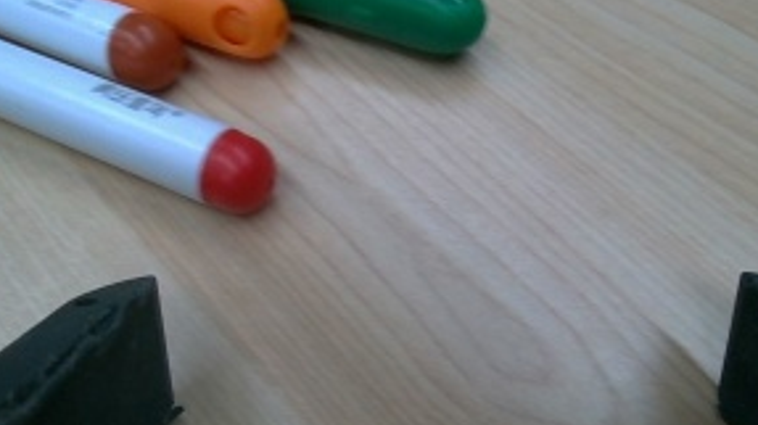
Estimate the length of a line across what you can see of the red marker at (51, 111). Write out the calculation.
Physical span: about 1.4 cm
Opposite edges: (42, 136), (68, 67)
Span in pixels = sqrt((68 - 42)^2 + (136 - 67)^2) = 74 px
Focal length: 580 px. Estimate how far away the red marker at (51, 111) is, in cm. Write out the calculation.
Distance = focal length * physical span / span in pixels = 580 * 1.4 / 74 = 11.0 cm
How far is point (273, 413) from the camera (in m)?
0.095
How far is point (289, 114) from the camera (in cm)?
12.3
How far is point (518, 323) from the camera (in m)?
0.102
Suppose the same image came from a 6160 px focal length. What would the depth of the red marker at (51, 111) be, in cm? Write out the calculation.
Distance = focal length * physical span / span in pixels = 6160 * 1.4 / 74 = 116.5 cm
